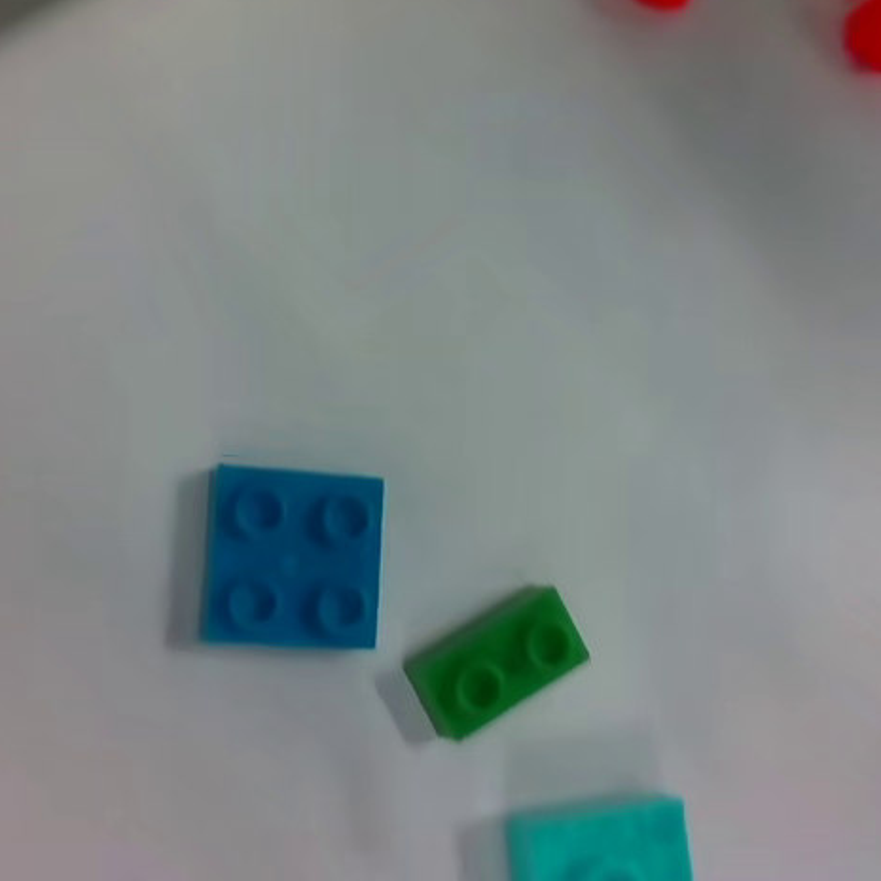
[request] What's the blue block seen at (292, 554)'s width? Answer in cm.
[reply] My estimate is 3.2 centimetres.
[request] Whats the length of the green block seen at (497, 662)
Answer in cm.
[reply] I'd put the green block seen at (497, 662) at 3.2 centimetres.
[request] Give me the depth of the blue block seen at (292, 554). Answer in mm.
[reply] Its depth is about 206 millimetres.
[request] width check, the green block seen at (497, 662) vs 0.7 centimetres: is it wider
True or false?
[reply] True.
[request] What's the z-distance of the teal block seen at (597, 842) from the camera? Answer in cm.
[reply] Roughly 21.8 centimetres.
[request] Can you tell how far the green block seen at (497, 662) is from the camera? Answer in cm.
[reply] Somewhere near 21.2 centimetres.
